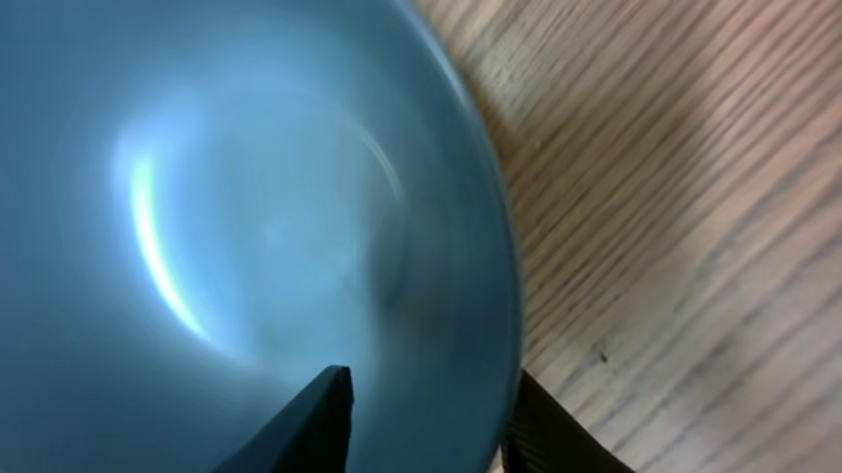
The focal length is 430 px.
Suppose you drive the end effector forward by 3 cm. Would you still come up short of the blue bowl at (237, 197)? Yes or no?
yes
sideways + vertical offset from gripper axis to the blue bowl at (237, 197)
The gripper should go 61 mm to the left and 22 mm up.
